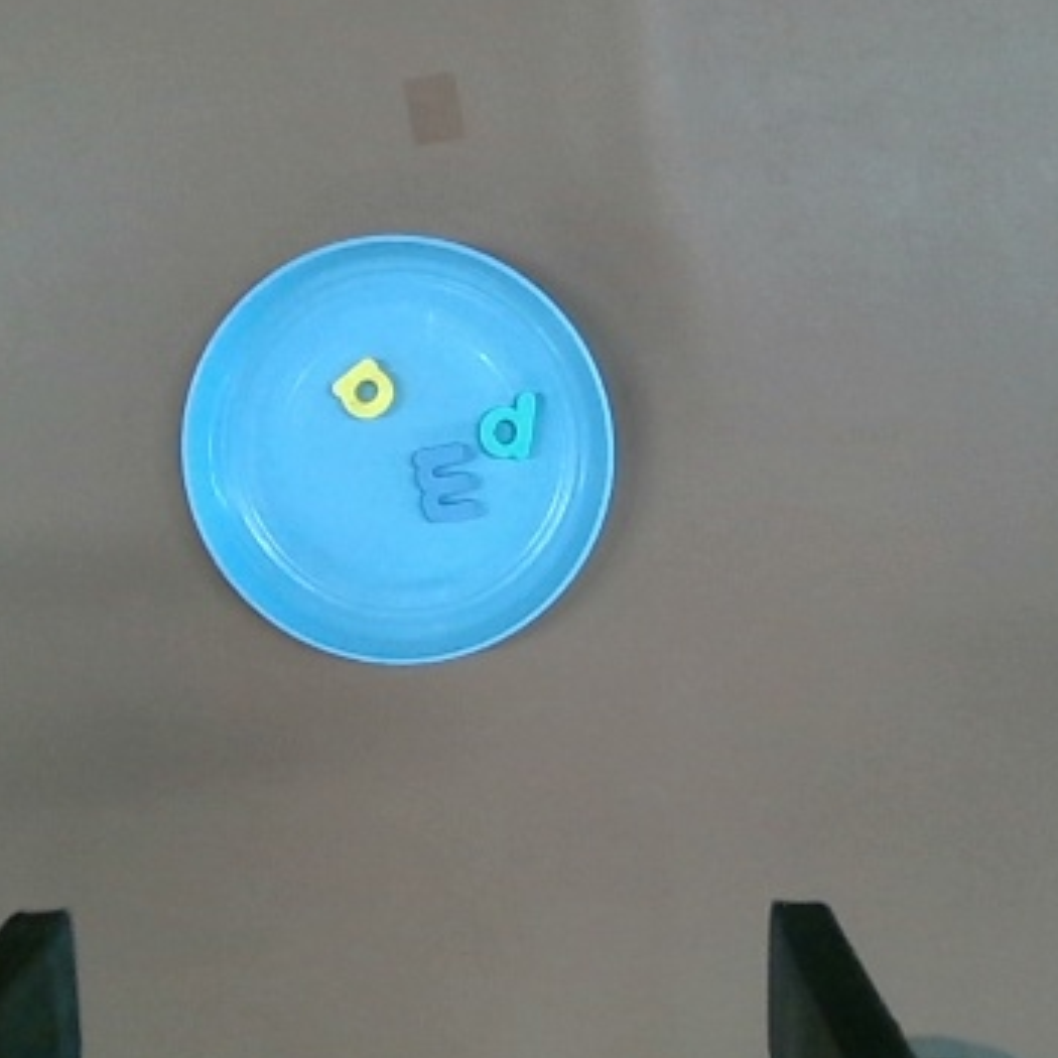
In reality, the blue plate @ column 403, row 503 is 19.6 cm wide.
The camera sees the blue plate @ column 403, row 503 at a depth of 55.9 cm.
